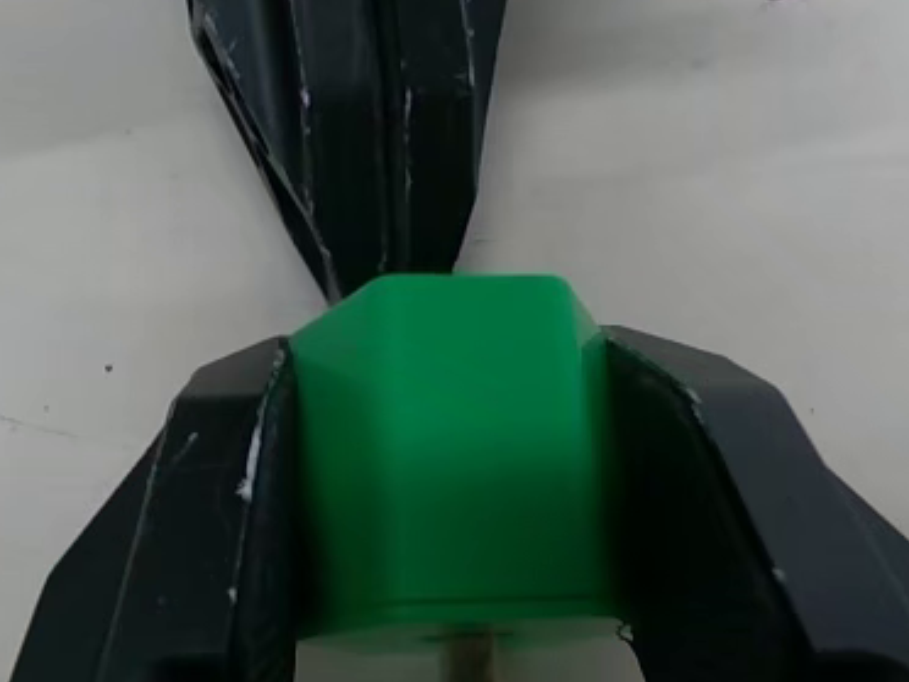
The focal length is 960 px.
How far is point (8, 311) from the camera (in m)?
0.11
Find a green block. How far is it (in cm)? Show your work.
Position in the image: (450, 446)
Opposite edges: (445, 277), (463, 629)
Apparent span = √((463 − 445)² + (629 − 277)²) = 352 px
Actual span ≈ 2.8 cm
Depth = focal length × actual span ÷ apparent span = 960 × 2.8 ÷ 352 = 7.6 cm
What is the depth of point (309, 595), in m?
0.08
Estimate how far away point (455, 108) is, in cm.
9.7
